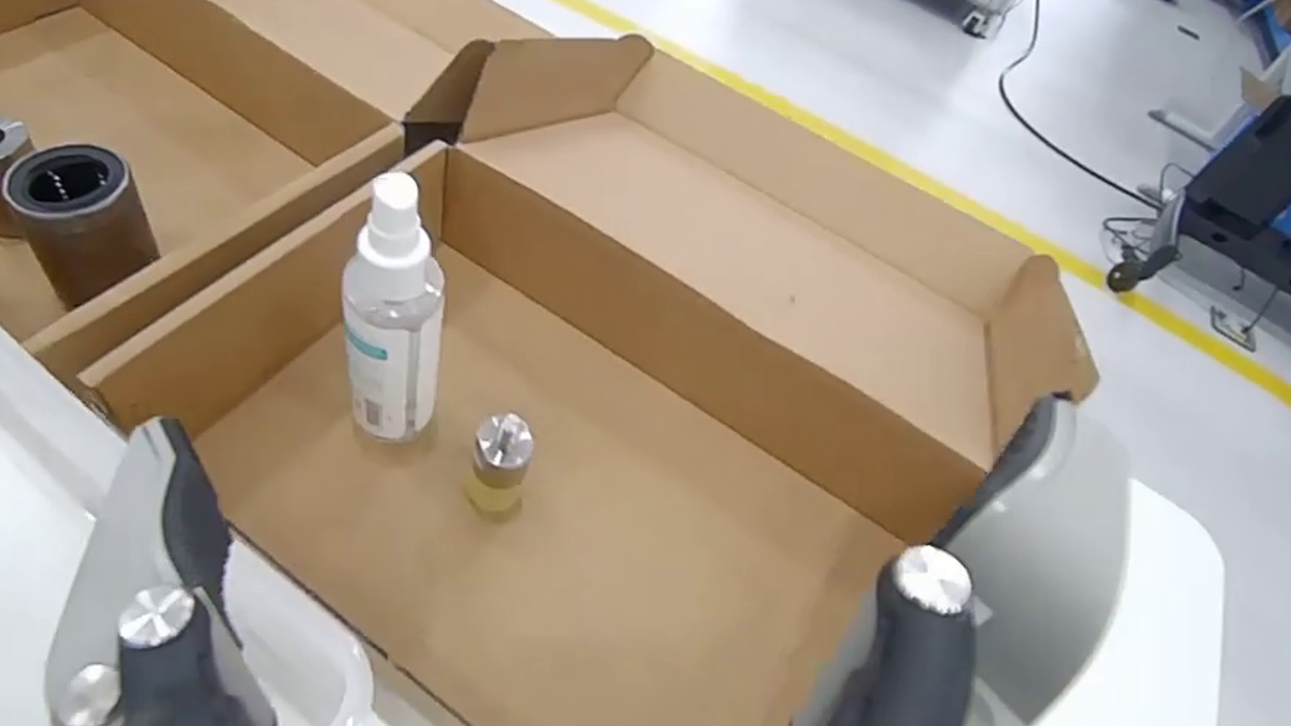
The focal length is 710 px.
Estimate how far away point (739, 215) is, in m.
0.452
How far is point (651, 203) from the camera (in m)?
0.405
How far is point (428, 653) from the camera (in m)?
0.285
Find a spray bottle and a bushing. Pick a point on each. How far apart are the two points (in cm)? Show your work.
Spray bottle: at (392, 319), depth ≈ 26.8 cm
Bushing: at (74, 218), depth ≈ 29.7 cm
Difference in the image plane ≈ 15.2 cm
Depth difference = 29.7 - 26.8 = 2.9 cm
Straight-line distance = √(difference in the image plane² + depth difference²) = √(15.2² + 2.9²) = 15.5 cm
